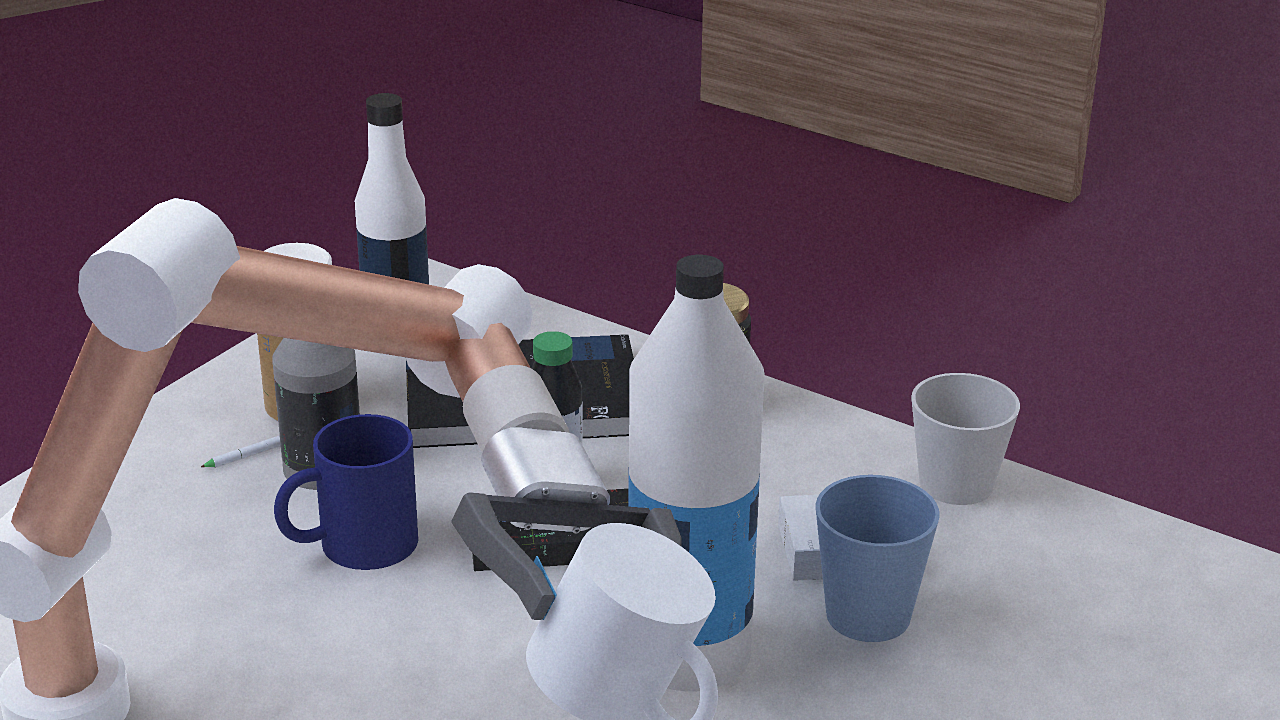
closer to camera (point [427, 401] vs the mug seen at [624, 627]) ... The mug seen at [624, 627]
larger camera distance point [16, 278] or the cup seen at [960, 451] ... Point [16, 278]
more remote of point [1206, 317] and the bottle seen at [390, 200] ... Point [1206, 317]
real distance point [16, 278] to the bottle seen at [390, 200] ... 1.67 meters
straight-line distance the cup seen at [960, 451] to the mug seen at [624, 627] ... 0.53 meters
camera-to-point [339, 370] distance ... 1.56 meters
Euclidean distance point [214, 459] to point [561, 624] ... 0.59 meters
